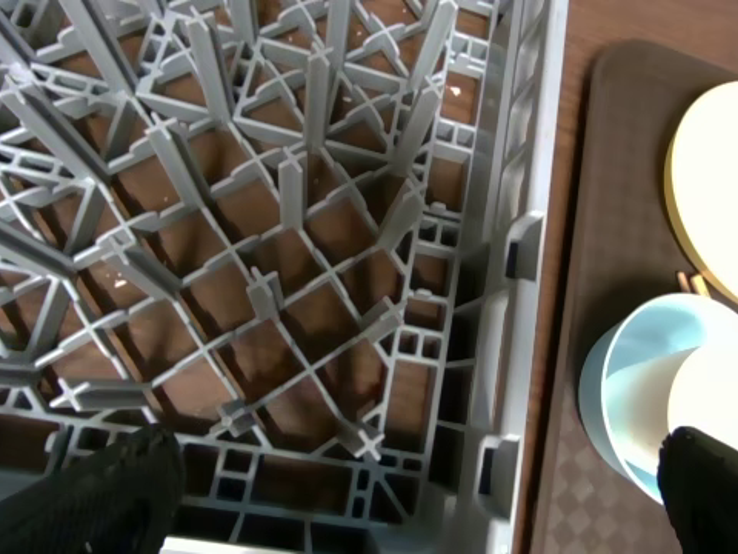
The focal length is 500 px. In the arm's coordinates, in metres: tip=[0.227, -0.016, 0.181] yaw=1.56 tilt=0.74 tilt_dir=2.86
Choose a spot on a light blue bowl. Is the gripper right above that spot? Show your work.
Light blue bowl: pixel (680, 322)
Where the gripper would land: (330, 422)
Error right in the picture ≈ 0.204 m
Error up in the picture ≈ 0.058 m
Picture right, in the arm's axes = (cos(yaw), sin(yaw)) = (cos(1.56), sin(1.56)) = (0.011, 1.000)
Picture up, in the arm's axes = (-sin(yaw), cos(yaw)) = (-1.000, 0.011)
Move = error right * picture right + error up * picture up = 0.204 * (0.011, 1.000) + 0.058 * (-1.000, 0.011) = (-0.056, 0.205) m
Target = tip + move = (0.227, -0.016) + (-0.056, 0.205) = (0.171, 0.189) m
Length of the move = sqrt((-0.056)^2 + 0.205^2) = 0.213 m
Lined up (within 0.02 m)? 0.213 >= 0.02, so no
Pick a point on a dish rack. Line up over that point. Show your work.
Dish rack: pixel (132, 93)
Where the gripper would land: (330, 422)
Error right in the picture ≈ -0.120 m
Error up in the picture ≈ 0.177 m
Picture right, in the arm's axes = (cos(yaw), sin(yaw)) = (cos(1.56), sin(1.56)) = (0.011, 1.000)
Picture up, in the arm's axes = (-sin(yaw), cos(yaw)) = (-1.000, 0.011)
Move = error right * picture right + error up * picture up = -0.120 * (0.011, 1.000) + 0.177 * (-1.000, 0.011) = (-0.178, -0.118) m
Target = tip + move = (0.227, -0.016) + (-0.178, -0.118) = (0.049, -0.134) m
Length of the move = sqrt((-0.178)^2 + (-0.118)^2) = 0.214 m
Lined up before the move (within 0.02 m)? 0.214 >= 0.02, so no
